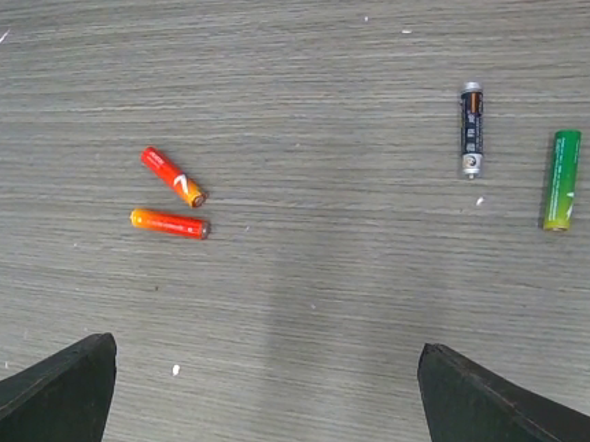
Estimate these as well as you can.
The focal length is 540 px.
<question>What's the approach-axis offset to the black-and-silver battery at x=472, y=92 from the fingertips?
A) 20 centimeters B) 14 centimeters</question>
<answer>B</answer>
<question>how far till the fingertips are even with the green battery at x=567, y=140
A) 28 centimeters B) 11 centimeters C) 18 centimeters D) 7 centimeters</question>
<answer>B</answer>
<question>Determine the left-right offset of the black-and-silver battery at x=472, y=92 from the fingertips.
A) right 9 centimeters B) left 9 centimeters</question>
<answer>A</answer>
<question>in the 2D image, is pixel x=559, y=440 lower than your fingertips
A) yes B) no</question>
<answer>A</answer>
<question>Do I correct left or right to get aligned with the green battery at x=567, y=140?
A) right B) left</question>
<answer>A</answer>
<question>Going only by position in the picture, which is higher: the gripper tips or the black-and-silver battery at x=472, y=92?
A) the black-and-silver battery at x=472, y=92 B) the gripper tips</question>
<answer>A</answer>
